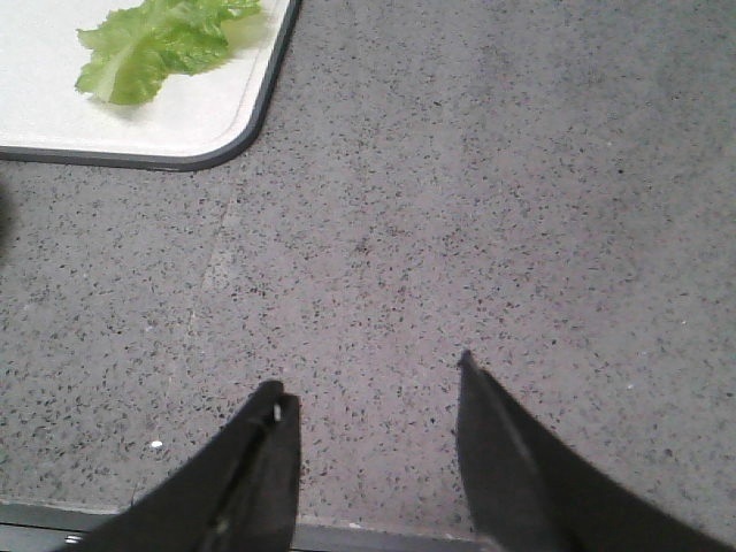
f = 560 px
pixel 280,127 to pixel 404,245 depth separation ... 60 millimeters
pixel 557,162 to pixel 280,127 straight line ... 181 millimeters
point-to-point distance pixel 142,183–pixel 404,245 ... 168 millimeters
